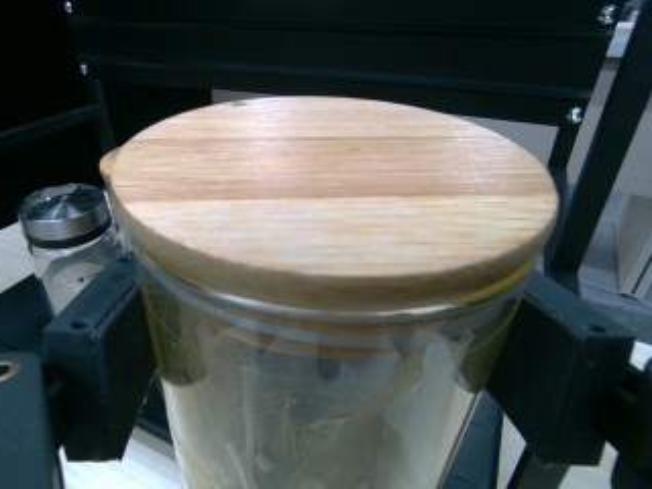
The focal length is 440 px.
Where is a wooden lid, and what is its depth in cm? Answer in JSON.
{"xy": [341, 204], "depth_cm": 6.1}
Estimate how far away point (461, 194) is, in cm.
6.4
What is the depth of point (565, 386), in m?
0.070
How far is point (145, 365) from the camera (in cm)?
8.5
